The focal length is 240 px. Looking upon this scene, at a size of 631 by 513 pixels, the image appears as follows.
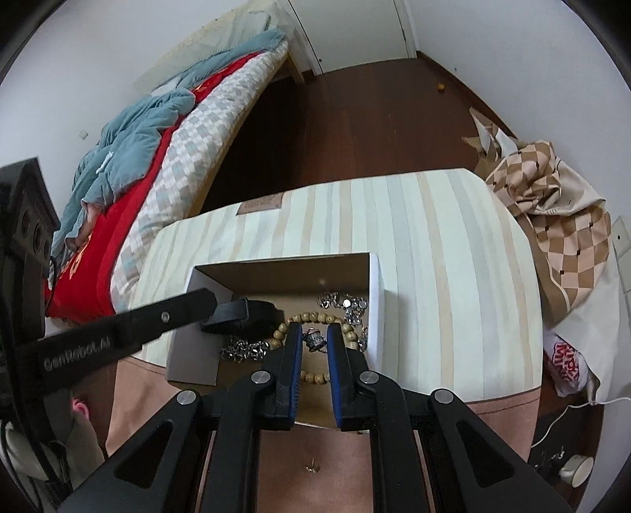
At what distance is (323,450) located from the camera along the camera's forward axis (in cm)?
17.0

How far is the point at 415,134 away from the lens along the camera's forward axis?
91.1 cm

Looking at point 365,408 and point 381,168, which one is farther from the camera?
point 381,168

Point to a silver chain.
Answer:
[243,349]

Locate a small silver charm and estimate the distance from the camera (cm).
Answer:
(314,340), 12.9 cm

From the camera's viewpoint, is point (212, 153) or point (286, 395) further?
point (212, 153)

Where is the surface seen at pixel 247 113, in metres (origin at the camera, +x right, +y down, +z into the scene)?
(-0.262, -0.611, 0.796)

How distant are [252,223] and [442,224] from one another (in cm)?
23.5

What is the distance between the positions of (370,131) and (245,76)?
0.643 meters

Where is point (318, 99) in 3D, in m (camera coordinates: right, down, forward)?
(0.025, -1.126, 1.347)

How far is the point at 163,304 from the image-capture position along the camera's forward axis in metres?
0.111

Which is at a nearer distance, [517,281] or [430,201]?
[517,281]

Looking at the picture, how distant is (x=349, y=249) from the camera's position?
0.250 metres

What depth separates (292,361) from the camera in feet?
0.280

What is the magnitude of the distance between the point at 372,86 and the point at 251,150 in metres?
0.901

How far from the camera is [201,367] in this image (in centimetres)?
21.4

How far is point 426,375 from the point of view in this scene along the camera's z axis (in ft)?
0.565

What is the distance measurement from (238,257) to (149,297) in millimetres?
196

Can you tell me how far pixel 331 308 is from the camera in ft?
0.743
